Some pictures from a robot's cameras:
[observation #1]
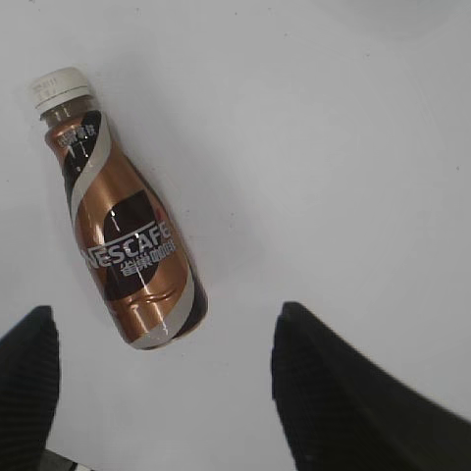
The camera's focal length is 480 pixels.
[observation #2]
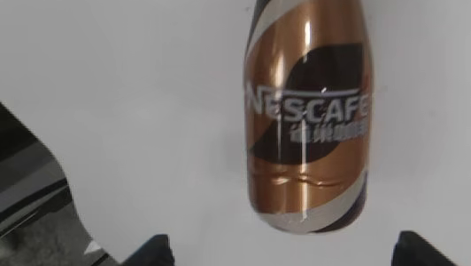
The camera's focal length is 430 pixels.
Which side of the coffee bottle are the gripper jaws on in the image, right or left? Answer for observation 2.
Left.

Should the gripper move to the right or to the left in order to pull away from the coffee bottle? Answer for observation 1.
Right.

